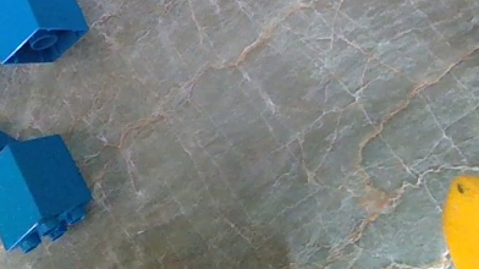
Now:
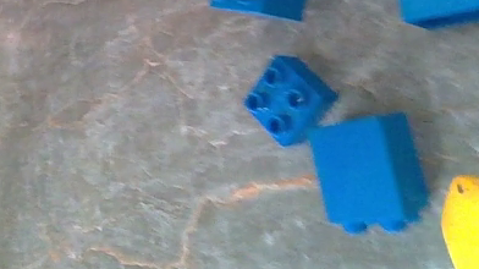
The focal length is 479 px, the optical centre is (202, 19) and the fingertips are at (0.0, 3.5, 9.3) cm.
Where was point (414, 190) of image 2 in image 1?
[65, 192]
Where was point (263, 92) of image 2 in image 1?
out of view
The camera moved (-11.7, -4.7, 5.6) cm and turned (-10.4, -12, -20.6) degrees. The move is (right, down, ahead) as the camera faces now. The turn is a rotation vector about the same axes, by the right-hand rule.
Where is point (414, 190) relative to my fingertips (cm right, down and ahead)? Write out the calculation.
In image 1: (65, 192)
Lens distortion: small
With the camera's turn undone = (65, 192) rotated by (10.4, 12, 20.6) degrees = (138, 58)
Parallax in x = 138 - 414 = -276 px
Pixels from centre = 138 - 202 = -64 px
Depth = (focal length * move right - pixels from centre * move ahead) / parallax = (479 * (-11.7) - (-64) * 5.6) / (-276) = (-5604.3 - (-358.4)) / (-276) = -5245.9 / (-276) = 19.0 cm
Right of the camera = (x - centre x) * depth / focal length = (414 - 202) * 19.0 / 479 = 8.4 cm
Down from the camera = (y - centre y) * depth / focal length = (190 - 19) * 19.0 / 479 = 6.8 cm
Offset = (right, down, depth) - fingertips = (8.4, 6.8, 19.0) - (0.0, 3.5, 9.3) = (8.4, 3.3, 9.7) cm
Between the fingers? no
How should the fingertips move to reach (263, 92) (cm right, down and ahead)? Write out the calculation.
In image 1: out of view, so can't triangulate
Depth by eye ~ 23.2 cm
Right of the camera = (x - centre x) * depth / focal length = (263 - 202) * 23.2 / 479 = 3.0 cm
Down from the camera = (y - centre y) * depth / focal length = (92 - 19) * 23.2 / 479 = 3.5 cm
Offset = (right, down, depth) - fingertips = (3.0, 3.5, 23.2) - (0.0, 3.5, 9.3) = (3.0, 0.0, 13.9) cm
Between the fingers? no
